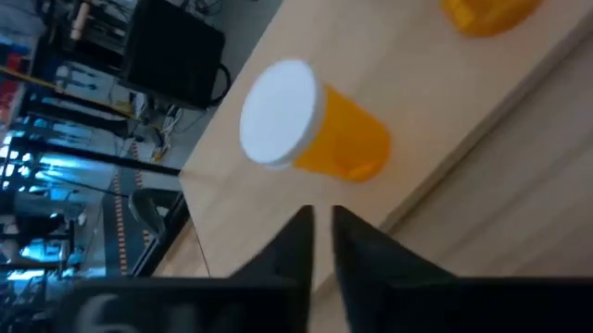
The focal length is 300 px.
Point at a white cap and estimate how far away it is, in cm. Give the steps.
Pixel: (283, 115)
Edge pixels: (265, 165), (300, 60)
Apparent size = √((300 − 265)² + (165 − 60)²) = 111 px
Physical size ≈ 4.4 cm
Distance = focal length × physical size / apparent size = 300 × 4.4 / 111 = 11.9 cm
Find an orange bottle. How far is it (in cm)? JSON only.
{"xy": [483, 18], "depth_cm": 12.7}
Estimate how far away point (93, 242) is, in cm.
324.4
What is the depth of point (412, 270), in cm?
6.1
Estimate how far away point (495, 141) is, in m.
0.162
